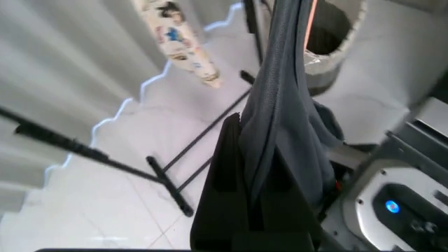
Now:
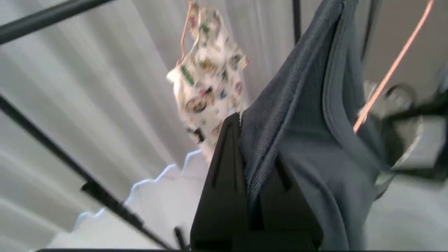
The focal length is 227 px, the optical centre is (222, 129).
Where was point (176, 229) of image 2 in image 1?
[149, 158]
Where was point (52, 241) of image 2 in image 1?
[25, 202]
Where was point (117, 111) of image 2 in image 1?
[40, 48]
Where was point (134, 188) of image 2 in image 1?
[94, 130]
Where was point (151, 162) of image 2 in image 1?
[105, 101]
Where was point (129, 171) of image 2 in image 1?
[84, 115]
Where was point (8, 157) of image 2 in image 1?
out of view
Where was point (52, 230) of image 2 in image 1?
[21, 191]
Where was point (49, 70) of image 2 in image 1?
out of view
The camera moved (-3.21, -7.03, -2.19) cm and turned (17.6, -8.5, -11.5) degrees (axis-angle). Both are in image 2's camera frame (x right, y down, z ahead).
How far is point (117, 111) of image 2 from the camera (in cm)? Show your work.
Match in image 1: (40, 48)
Lens distortion: too large to triangulate
Depth by eye: about 115.1 cm
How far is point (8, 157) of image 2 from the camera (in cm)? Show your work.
Match in image 1: out of view, so can't triangulate
Depth by eye: about 101.2 cm
